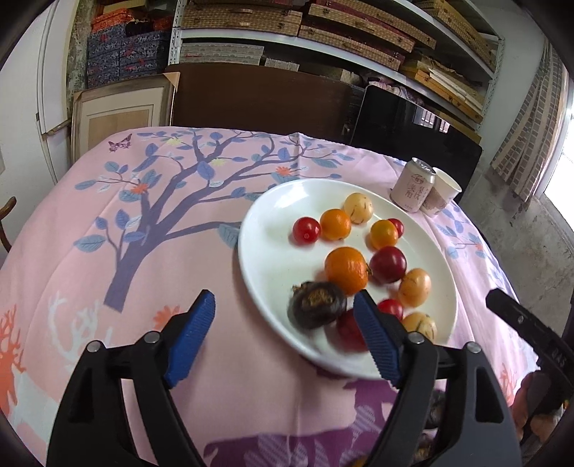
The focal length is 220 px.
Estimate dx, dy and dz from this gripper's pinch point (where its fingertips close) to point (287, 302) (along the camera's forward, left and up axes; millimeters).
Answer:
(54, -3, -22)

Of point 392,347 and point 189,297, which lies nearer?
point 392,347

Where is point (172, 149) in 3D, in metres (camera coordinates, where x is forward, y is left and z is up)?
(0.336, 0.198, 0.155)

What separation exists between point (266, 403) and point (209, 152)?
37.0cm

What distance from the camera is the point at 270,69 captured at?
0.781 meters

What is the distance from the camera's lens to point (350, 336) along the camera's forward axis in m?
0.147

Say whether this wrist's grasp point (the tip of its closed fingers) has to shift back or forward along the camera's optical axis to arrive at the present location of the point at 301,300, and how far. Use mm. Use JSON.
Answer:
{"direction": "forward", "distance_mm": 34}

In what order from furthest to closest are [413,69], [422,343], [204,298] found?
[413,69] → [204,298] → [422,343]

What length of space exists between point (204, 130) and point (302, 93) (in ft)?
2.213

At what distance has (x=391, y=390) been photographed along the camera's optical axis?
14.5 centimetres

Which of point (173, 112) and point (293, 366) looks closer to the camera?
point (293, 366)

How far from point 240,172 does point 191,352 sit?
0.941 ft

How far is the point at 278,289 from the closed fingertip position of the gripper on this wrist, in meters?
0.063

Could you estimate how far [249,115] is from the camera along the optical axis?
90.5 cm

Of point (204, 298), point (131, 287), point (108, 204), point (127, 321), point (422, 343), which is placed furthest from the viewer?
point (108, 204)

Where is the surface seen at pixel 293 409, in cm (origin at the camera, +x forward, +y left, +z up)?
(12.8, -0.8, -12.8)

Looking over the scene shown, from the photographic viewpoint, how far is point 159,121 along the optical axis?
79.3 cm

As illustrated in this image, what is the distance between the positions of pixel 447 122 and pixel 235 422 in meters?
1.482

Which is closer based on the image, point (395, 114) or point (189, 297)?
point (189, 297)

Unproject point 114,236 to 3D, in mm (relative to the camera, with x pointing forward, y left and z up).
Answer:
(196, 190, 1)

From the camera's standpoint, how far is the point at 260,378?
0.141m

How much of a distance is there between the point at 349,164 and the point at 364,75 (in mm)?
923

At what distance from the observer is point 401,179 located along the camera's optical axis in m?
0.353

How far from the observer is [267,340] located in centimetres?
16.5

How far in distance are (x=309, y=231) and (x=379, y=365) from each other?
163 millimetres

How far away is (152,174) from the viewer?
0.927 ft

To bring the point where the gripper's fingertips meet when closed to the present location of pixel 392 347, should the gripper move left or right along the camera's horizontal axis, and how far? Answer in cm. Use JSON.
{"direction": "right", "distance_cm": 4.0}
